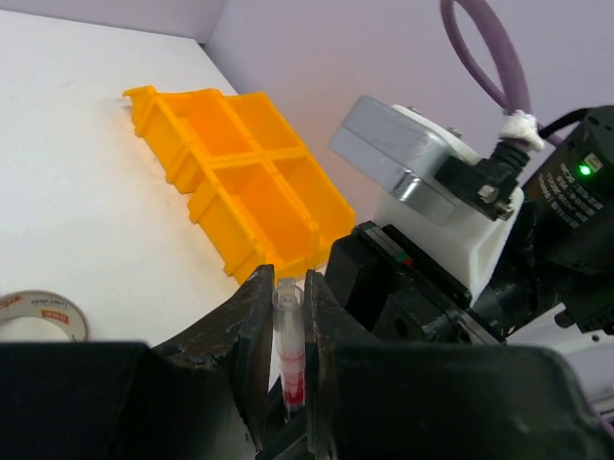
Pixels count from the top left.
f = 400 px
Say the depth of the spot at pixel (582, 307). around 23.1 centimetres
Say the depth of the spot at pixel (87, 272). around 41.3 centimetres
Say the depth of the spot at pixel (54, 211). around 43.0 centimetres
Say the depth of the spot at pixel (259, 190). around 61.0 centimetres
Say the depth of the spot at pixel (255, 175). around 60.5 centimetres
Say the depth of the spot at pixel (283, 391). around 17.1 centimetres
